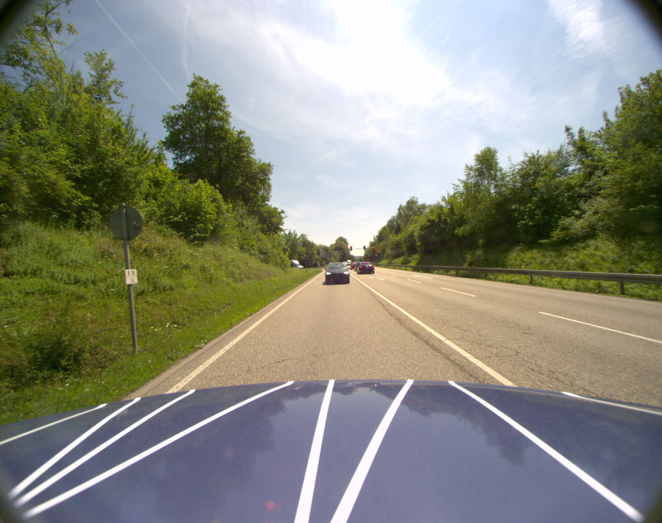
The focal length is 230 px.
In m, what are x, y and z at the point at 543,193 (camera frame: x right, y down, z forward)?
(15.02, -4.99, 16.54)

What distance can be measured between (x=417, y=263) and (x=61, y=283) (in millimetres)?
37447

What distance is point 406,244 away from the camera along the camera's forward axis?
4721 centimetres

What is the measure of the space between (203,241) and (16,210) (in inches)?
298

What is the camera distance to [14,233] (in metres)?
5.06

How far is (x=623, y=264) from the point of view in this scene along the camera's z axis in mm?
10134

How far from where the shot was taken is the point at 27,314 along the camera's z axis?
382 cm

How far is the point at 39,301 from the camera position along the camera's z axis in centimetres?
415

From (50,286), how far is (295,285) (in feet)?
43.1

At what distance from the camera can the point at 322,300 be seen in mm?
10061

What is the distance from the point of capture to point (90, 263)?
18.9 feet

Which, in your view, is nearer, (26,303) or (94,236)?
(26,303)

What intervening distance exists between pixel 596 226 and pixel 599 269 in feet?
14.4

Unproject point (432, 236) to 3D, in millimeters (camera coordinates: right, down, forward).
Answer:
(13680, -3805, 31620)

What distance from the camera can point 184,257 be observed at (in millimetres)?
9412

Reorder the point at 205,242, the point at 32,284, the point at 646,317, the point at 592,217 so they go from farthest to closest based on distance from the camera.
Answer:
the point at 592,217 > the point at 205,242 > the point at 646,317 > the point at 32,284

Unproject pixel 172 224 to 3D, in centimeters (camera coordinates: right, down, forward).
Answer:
(-763, -187, 1109)

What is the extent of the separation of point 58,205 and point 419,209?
79.2 meters

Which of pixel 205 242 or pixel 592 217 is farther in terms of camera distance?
pixel 592 217

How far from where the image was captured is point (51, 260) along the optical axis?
4918 mm

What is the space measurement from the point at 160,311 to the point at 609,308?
12.7 m

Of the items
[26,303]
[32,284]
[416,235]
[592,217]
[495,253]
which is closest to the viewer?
[26,303]

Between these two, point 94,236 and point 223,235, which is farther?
point 223,235
